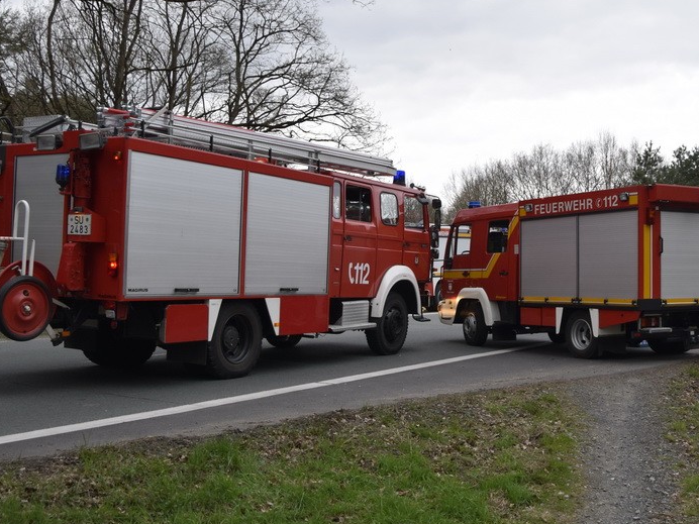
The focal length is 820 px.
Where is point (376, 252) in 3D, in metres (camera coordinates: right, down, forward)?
(0.44, -0.15, 13.38)

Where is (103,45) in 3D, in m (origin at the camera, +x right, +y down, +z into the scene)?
(-7.85, -6.93, 27.17)

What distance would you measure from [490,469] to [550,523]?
2.82ft

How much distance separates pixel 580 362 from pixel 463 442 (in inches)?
267

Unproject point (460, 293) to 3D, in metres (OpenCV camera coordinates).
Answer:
(2.23, 0.63, 16.47)

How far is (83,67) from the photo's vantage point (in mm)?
27478

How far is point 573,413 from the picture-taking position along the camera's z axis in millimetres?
8151

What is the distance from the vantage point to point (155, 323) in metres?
9.91

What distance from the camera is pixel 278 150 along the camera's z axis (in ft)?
38.1

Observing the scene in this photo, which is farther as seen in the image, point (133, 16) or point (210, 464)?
point (133, 16)

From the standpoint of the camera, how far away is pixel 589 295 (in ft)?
44.5

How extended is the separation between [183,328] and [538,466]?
5.03m

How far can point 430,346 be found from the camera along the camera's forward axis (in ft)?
51.5

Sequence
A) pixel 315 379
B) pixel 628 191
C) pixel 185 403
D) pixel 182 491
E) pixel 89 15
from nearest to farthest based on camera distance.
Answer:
1. pixel 182 491
2. pixel 185 403
3. pixel 315 379
4. pixel 628 191
5. pixel 89 15

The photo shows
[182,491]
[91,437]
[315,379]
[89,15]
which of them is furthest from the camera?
[89,15]

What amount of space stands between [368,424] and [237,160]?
4.78 meters

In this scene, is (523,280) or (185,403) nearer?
(185,403)

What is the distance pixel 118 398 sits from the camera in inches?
362

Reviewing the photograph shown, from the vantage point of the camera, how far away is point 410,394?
9.58 meters

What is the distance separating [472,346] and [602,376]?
535 centimetres

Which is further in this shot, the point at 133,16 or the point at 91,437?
the point at 133,16

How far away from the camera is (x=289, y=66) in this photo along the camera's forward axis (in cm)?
3100

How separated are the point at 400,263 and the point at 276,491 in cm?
883
